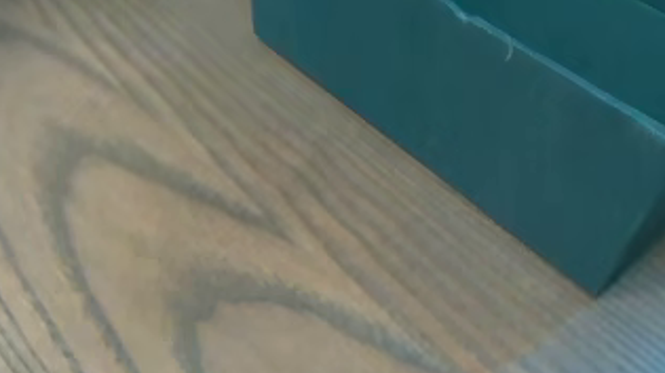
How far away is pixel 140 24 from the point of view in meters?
0.352

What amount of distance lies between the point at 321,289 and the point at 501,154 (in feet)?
0.265

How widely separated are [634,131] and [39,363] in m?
0.202

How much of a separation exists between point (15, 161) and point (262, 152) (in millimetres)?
104

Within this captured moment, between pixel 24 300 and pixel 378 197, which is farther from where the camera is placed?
pixel 378 197

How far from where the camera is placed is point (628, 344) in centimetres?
23.8

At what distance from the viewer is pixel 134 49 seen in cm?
33.9

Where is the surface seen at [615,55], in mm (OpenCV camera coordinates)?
(137, -63, 338)

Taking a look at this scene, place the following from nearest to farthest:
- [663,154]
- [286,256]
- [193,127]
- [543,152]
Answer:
[663,154]
[543,152]
[286,256]
[193,127]

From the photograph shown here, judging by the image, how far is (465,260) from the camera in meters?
0.260

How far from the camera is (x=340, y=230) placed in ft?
0.877

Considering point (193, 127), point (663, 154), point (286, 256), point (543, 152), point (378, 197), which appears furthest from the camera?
point (193, 127)

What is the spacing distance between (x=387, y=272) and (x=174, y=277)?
7.9cm

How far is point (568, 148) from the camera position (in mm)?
220

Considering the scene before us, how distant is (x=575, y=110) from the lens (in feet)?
0.685

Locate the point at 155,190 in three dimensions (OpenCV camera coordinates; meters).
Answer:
(-0.072, 0.002, 0.279)

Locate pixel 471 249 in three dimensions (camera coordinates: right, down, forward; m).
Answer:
(0.054, 0.025, 0.264)

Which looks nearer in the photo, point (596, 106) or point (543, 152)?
point (596, 106)

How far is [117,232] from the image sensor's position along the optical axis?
0.866 ft

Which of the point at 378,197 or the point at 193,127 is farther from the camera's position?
the point at 193,127

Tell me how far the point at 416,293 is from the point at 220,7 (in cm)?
19.7

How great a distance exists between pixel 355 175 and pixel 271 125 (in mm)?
47

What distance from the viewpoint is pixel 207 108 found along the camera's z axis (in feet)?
1.022
